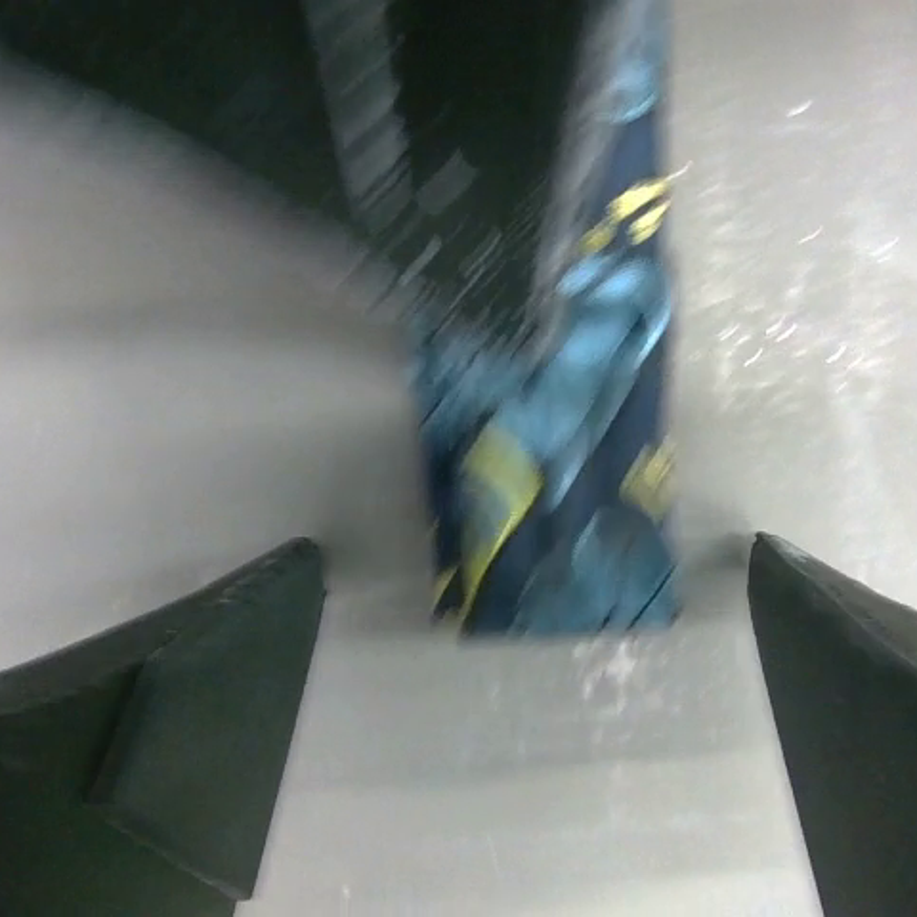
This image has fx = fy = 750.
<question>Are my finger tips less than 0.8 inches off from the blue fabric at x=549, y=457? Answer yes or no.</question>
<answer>No.</answer>
